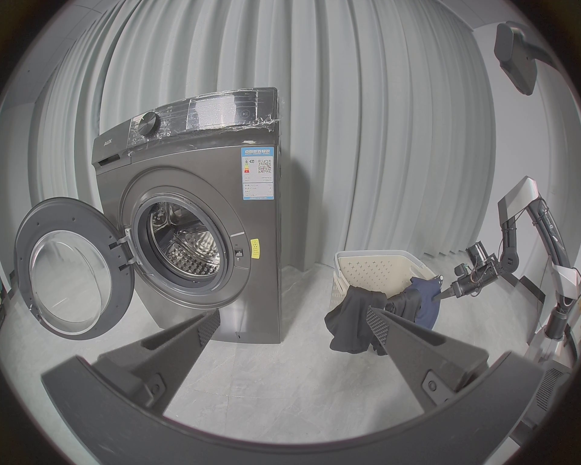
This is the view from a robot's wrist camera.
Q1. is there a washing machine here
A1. Yep

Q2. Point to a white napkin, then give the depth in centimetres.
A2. I'd need a view that shows the white napkin, and this one doesn't.

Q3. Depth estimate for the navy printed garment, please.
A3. The picture puts the navy printed garment at a depth of 39.0 centimeters.

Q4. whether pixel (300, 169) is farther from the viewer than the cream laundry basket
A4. Yep

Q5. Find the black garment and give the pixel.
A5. (351, 315)

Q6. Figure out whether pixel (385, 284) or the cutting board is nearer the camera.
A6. I can't see the cutting board here.

